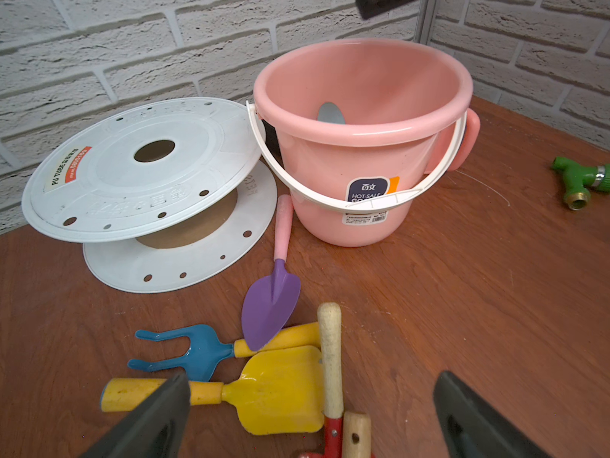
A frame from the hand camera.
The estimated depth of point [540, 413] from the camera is 8.8 in.
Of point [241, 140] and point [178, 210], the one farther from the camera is point [241, 140].
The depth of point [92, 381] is 10.8 in.
